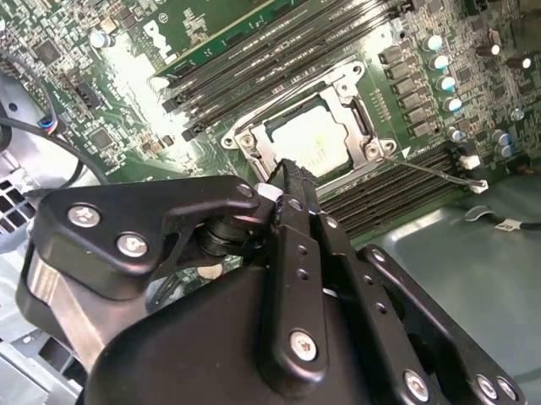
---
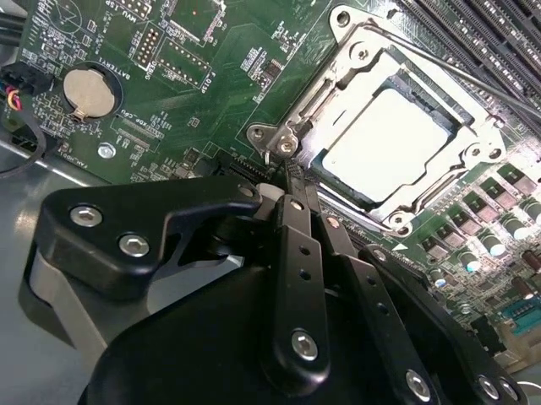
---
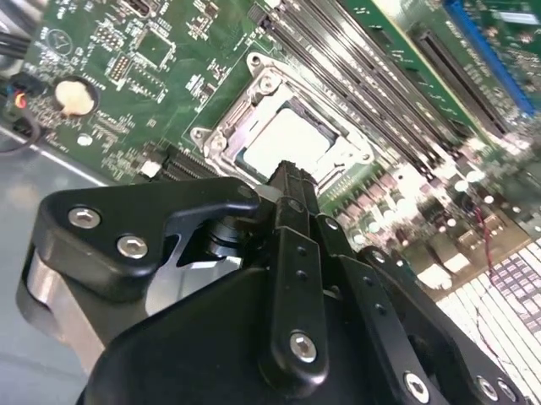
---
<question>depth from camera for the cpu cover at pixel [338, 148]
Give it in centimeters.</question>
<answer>From the viewpoint of this photo, the cpu cover at pixel [338, 148] is 21.0 cm away.</answer>
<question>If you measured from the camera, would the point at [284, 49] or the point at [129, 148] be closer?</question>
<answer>Weighing the point at [284, 49] against the point at [129, 148] for camera distance, the nearer is the point at [284, 49].</answer>
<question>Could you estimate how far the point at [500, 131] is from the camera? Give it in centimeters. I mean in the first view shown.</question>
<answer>The picture puts the point at [500, 131] at a depth of 22.3 cm.</answer>
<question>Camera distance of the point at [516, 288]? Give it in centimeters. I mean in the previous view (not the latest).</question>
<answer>The point at [516, 288] lies at roughly 20.0 cm from the camera.</answer>
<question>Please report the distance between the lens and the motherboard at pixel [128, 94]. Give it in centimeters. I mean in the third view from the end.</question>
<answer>The distance from the camera to the motherboard at pixel [128, 94] comes out to 21.4 cm.</answer>
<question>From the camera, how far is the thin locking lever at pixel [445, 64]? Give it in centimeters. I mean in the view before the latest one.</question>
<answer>Relative to the camera, the thin locking lever at pixel [445, 64] sits at a depth of 13.0 cm.</answer>
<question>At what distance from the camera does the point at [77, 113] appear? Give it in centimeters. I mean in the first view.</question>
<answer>As far as I can tell, the point at [77, 113] is 21.9 cm from the camera.</answer>
